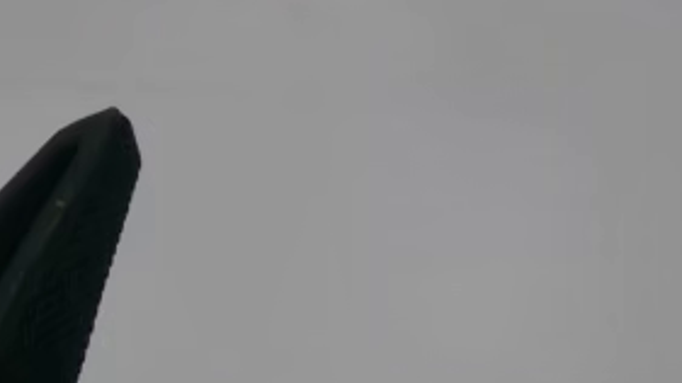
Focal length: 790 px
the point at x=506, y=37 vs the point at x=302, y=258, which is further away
The point at x=506, y=37.
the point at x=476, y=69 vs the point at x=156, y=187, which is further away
The point at x=476, y=69.
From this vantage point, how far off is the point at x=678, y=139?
About 338 mm.
